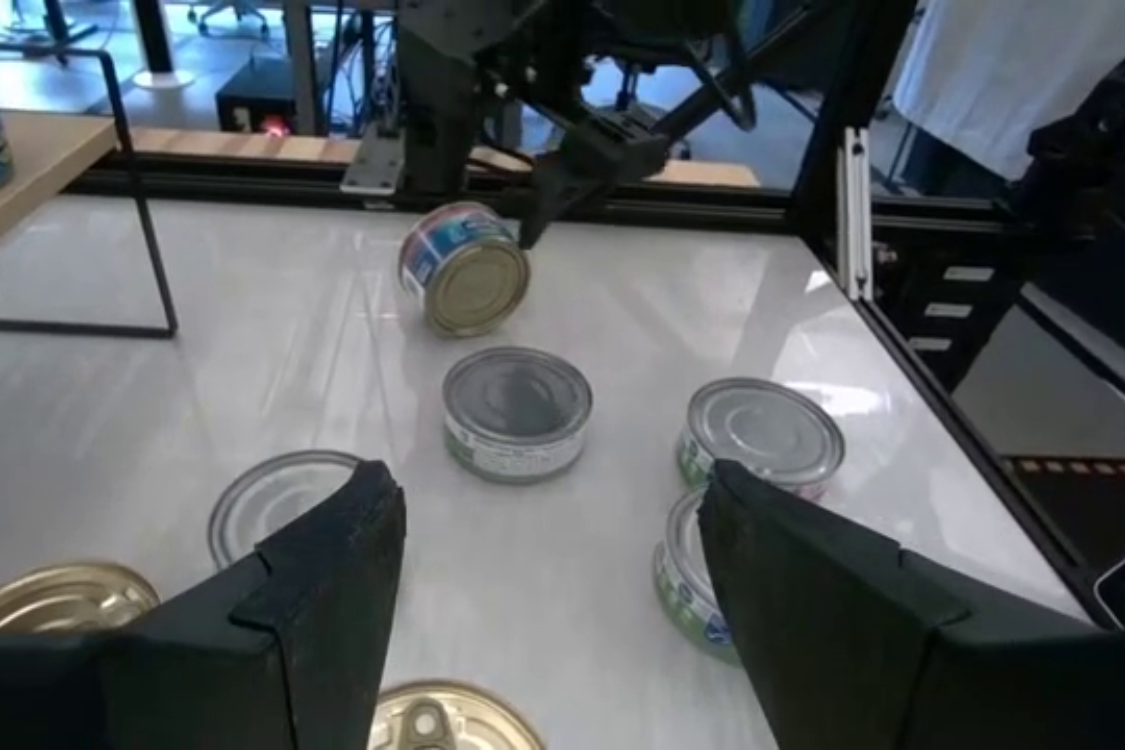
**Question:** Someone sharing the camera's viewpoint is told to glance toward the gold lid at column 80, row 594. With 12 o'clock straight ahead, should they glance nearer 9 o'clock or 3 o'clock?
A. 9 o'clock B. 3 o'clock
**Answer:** A.

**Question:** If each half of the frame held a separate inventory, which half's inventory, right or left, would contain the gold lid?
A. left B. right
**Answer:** A.

